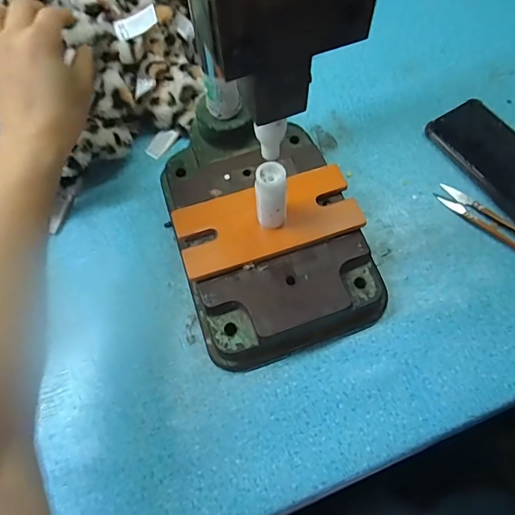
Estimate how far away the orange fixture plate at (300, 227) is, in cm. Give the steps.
Opposite edges: (180, 254), (356, 201)
Actual size ≈ 16.5 cm
Size in the image = √((356 - 180)² + (254 - 201)²) = 184 px
Focal length ≈ 430 px
Depth = focal length × actual size / size in the image = 430 × 16.5 / 184 = 38.6 cm
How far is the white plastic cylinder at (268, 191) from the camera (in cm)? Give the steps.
Opposite edges: (270, 161), (270, 230)
Actual size ≈ 5.7 cm
Size in the image = 230 - 161 = 69 px
Depth = focal length × actual size / size in the image = 430 × 5.7 / 69 = 35.5 cm
